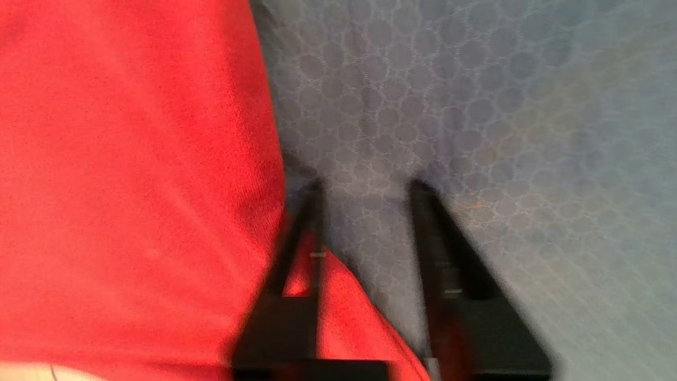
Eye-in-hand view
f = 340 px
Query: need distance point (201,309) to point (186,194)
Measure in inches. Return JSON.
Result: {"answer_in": 2.2}
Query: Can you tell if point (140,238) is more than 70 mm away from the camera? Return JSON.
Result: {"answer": true}
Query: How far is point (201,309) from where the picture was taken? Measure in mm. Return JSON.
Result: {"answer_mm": 159}
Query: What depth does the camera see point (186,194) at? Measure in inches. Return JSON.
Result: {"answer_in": 5.5}
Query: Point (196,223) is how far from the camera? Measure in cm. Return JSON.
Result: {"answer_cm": 14.4}
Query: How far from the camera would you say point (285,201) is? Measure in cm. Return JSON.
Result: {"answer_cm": 14.2}
